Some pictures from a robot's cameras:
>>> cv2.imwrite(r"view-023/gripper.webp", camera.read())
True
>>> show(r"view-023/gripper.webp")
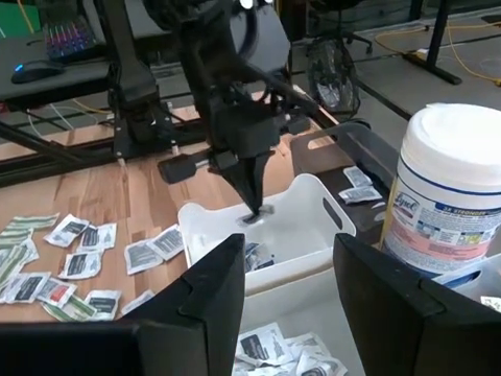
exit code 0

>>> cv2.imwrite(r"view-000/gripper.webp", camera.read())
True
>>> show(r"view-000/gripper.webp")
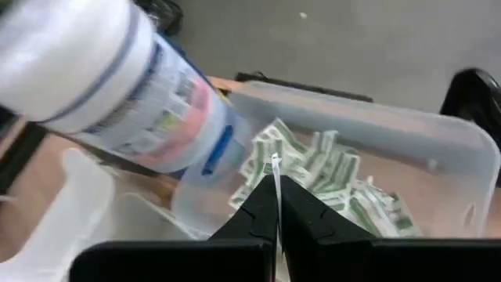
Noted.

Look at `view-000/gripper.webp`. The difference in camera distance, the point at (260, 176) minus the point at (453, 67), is -83.1 cm.
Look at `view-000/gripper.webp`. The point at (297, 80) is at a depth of 138.5 cm.
